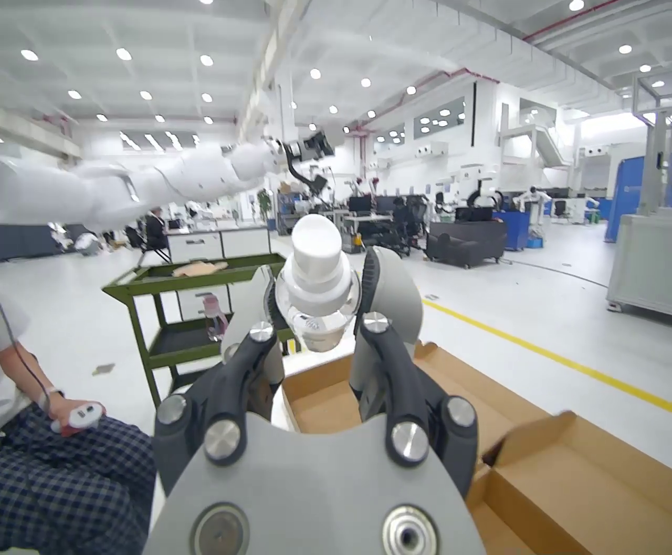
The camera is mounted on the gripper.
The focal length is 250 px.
Measure the straight-line distance from the surface at (405,99) to the surface at (457,20). In metres, please. Leave out the unit. 3.42
Tell me which of the surface at (577,274) and the green cart seen at (189,284) is more distant from the lens. surface at (577,274)
The surface at (577,274) is how far from the green cart seen at (189,284)? In metres, please. Leave out the unit. 4.07
What depth does the camera see the surface at (405,99) at? In metres, please. Leave out the unit. 5.82
Camera distance of the surface at (494,4)? In metres, please. Leave out the unit. 2.67
Now find how far the surface at (494,4) is from the surface at (365,228). In metres, please. Leave out the unit. 3.53
the surface at (125,46) or the surface at (457,20) nearer to camera surface at (457,20)
